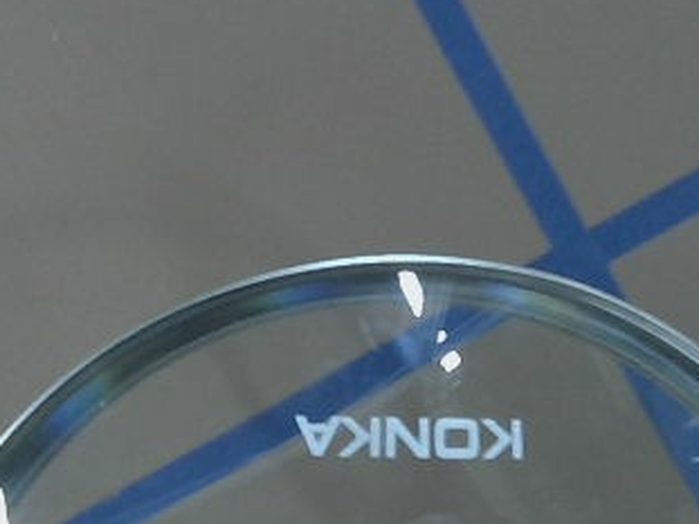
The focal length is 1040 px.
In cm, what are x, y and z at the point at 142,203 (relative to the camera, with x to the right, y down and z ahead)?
(-5.1, -1.4, 25.6)

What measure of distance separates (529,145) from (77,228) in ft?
0.37

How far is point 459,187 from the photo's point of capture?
257 mm

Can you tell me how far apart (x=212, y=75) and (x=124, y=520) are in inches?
4.43

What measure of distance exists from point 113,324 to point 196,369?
2.3 cm

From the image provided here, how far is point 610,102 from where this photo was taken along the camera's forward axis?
0.26m

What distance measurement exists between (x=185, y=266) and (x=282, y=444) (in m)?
0.05

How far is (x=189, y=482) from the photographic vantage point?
261mm

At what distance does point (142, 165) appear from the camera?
0.838ft

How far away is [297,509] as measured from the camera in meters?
0.26

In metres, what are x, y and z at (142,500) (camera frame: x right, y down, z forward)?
(-0.052, 0.060, 0.261)

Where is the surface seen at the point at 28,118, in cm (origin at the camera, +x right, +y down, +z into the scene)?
(-7.8, -3.5, 25.4)

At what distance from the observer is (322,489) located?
260mm

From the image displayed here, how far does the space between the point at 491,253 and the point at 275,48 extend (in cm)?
7.2

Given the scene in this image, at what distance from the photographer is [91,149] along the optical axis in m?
0.26

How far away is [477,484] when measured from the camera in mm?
257

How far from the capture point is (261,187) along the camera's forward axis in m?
0.26

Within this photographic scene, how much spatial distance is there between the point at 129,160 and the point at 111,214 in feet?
0.05
